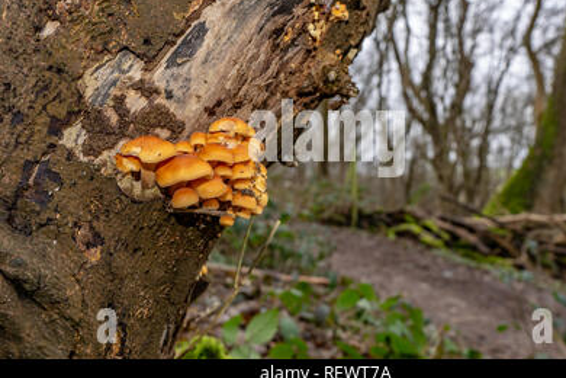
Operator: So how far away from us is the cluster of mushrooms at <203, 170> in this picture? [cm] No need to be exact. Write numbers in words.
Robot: Thirty-one centimetres
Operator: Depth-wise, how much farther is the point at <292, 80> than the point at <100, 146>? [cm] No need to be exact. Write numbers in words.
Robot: Eight centimetres
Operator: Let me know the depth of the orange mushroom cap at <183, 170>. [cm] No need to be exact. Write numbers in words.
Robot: Thirty centimetres
